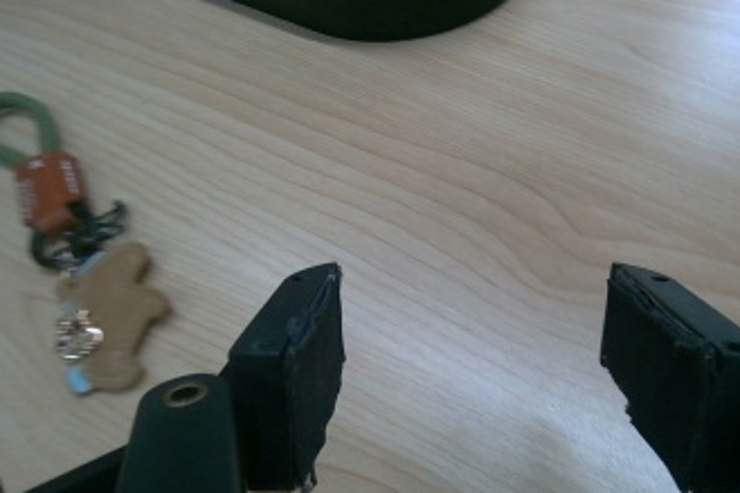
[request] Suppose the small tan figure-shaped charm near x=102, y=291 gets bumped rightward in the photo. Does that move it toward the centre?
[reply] Yes
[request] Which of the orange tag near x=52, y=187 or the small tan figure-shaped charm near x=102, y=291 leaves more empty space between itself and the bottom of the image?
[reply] The orange tag
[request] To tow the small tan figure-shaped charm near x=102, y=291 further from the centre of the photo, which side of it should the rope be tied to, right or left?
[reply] Left
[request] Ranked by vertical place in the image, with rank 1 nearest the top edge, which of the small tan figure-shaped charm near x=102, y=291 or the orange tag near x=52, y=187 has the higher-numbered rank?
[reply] The small tan figure-shaped charm
